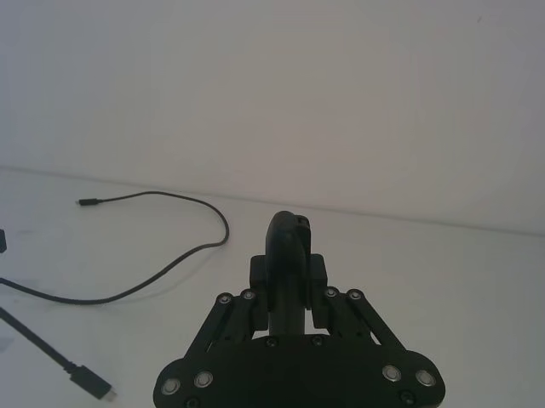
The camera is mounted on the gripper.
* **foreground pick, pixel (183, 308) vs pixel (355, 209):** pixel (183, 308)
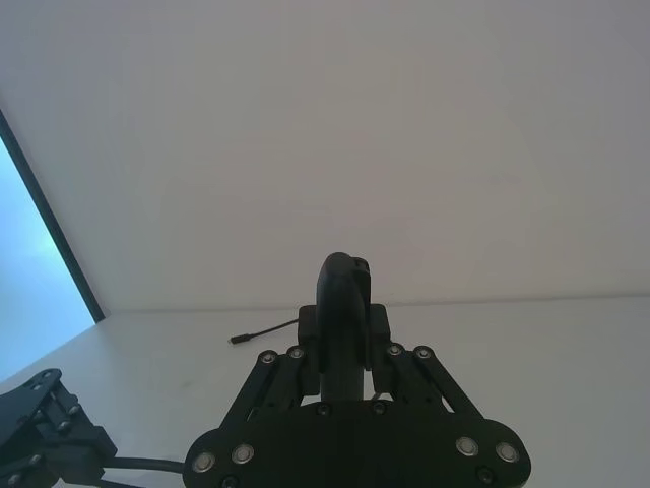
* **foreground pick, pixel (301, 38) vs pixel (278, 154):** pixel (301, 38)
